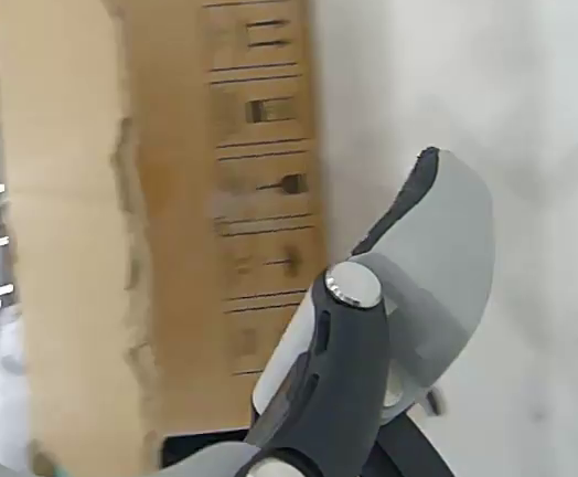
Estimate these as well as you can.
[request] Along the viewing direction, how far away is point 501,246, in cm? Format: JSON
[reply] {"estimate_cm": 18.1}
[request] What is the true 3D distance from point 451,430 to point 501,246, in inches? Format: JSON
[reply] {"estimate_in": 3.1}
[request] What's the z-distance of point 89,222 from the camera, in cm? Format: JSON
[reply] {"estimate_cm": 17.3}
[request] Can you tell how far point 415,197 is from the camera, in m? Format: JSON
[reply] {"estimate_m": 0.098}
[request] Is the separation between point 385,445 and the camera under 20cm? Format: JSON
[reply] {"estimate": true}
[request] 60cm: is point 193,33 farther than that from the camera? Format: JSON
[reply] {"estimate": false}
